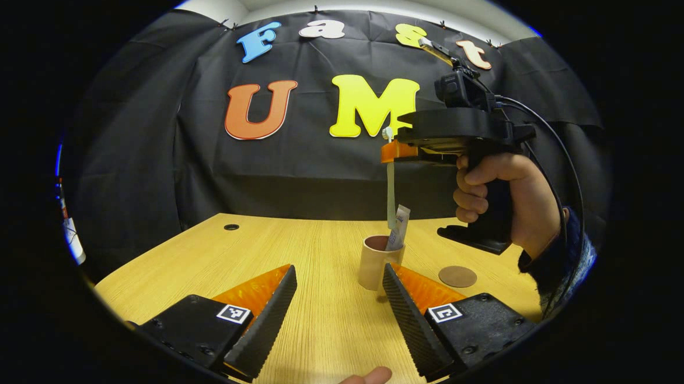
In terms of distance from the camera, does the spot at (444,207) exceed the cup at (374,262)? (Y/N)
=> Y
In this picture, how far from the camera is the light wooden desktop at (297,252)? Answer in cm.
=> Somewhere near 39.9 cm.
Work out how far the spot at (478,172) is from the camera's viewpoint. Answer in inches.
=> Roughly 5.5 in from the viewpoint.
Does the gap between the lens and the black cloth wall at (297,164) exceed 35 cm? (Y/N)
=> Y
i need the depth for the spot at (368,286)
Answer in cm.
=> The camera is 28.0 cm from the spot at (368,286).
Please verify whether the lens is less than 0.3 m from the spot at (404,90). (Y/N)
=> N
